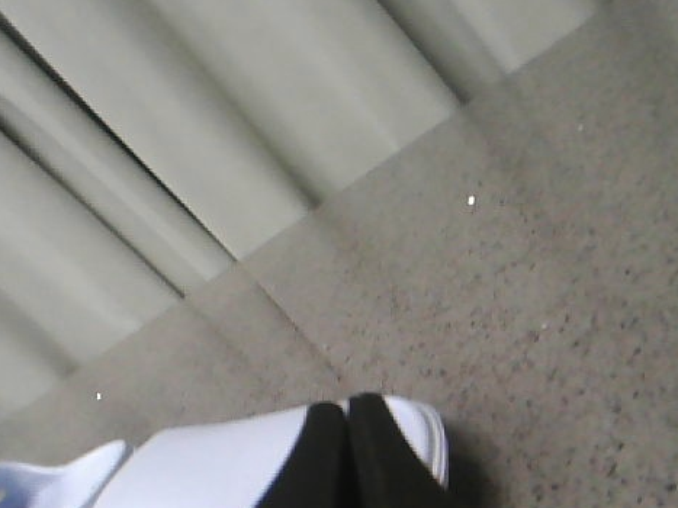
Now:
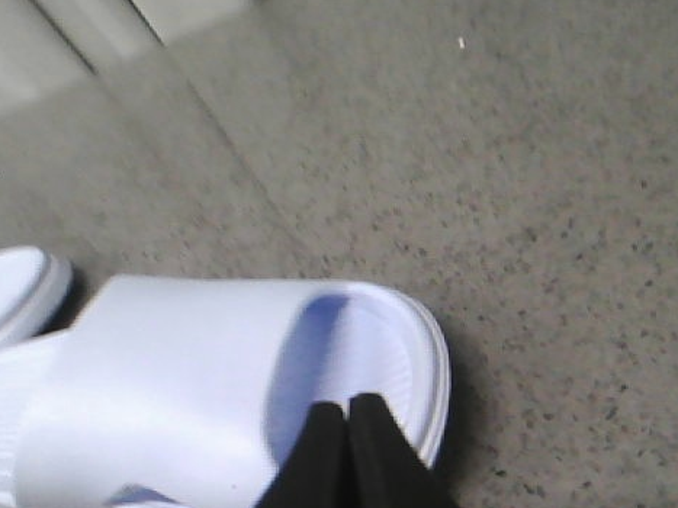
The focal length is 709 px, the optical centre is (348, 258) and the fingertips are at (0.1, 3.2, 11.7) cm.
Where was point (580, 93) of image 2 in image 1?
[569, 214]
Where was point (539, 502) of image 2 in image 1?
out of view
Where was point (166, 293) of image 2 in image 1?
[205, 435]
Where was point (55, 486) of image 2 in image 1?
out of view
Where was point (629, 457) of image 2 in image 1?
[629, 506]
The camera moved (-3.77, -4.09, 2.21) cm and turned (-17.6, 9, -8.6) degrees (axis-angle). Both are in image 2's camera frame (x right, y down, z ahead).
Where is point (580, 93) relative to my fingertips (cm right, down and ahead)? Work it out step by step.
In image 1: (569, 214)
Lens distortion: small
Without the rotation = (569, 214) rotated by (17.6, -9, 8.6) degrees = (482, 17)
Parallax in x = 482 − 580 = -98 px
Pixels from centre = 482 − 348 = 134 px
Depth = (focal length × move right − pixels from centre × move ahead) ÷ parallax = (709 × (-3.77) − 134 × 2.21) ÷ (-98) = (-2672.93 − 296.14) ÷ (-98) = -2969.07 ÷ (-98) = 30.3 cm
Right of the camera = (x − centre x) × depth ÷ focal length = (580 − 348) × 30.3 ÷ 709 = 9.9 cm
Down from the camera = (y − centre y) × depth ÷ focal length = (93 − 258) × 30.3 ÷ 709 = -7.1 cm
Offset = (right, down, depth) − fingertips = (9.9, -7.1, 30.3) − (0.1, 3.2, 11.7) = (9.8, -10.3, 18.6) cm
Between the fingers? no
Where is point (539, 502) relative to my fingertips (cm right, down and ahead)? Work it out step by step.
In image 1: out of view, so can't triangulate
Depth by eye ≈ 19.3 cm
Right of the camera = (x − centre x) × depth ÷ focal length = (539 − 348) × 19.3 ÷ 709 = 5.2 cm
Down from the camera = (y − centre y) × depth ÷ focal length = (502 − 258) × 19.3 ÷ 709 = 6.6 cm
Offset = (right, down, depth) − fingertips = (5.2, 6.6, 19.3) − (0.1, 3.2, 11.7) = (5.1, 3.4, 7.6) cm
Between the fingers? no
